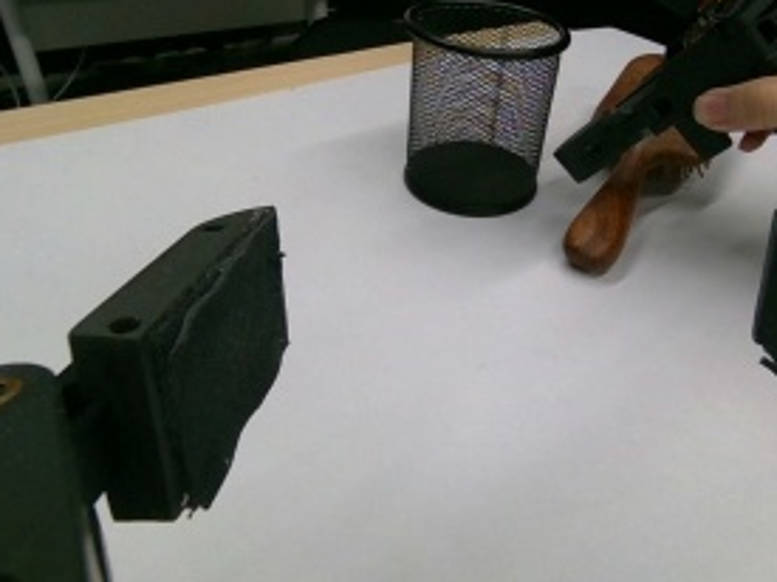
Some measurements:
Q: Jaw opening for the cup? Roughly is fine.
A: 75 mm.
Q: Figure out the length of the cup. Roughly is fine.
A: 128 mm.
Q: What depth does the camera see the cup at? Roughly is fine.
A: 328 mm.
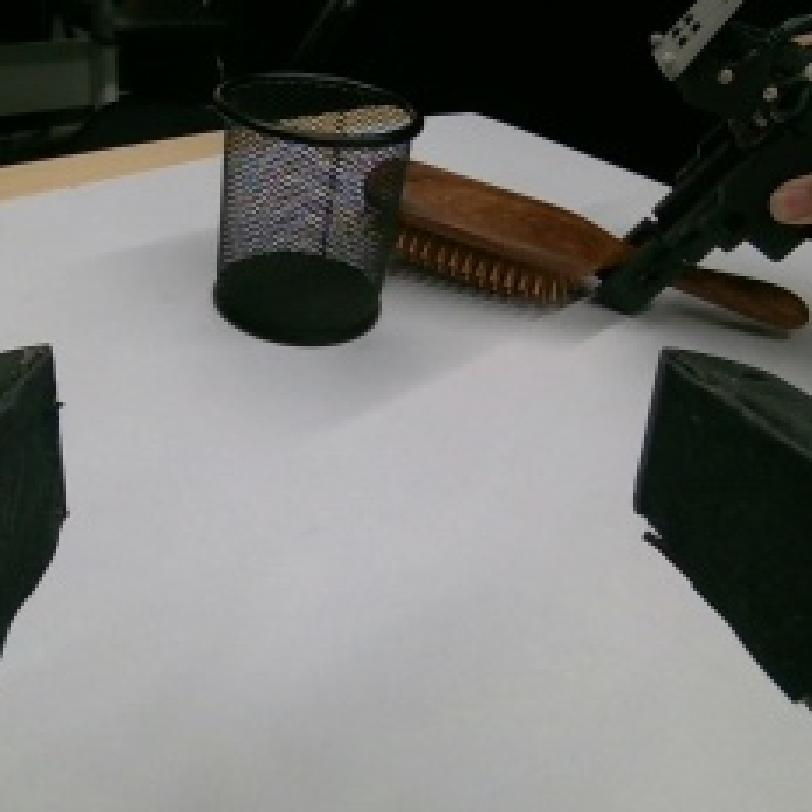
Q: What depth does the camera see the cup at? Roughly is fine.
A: 291 mm.
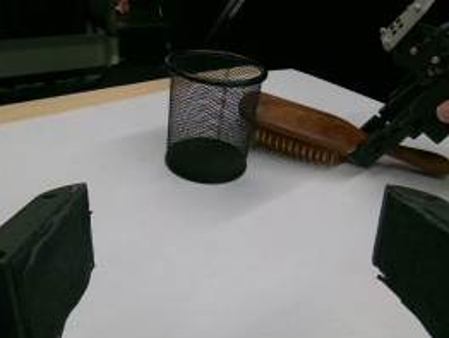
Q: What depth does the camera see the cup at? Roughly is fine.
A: 298 mm.
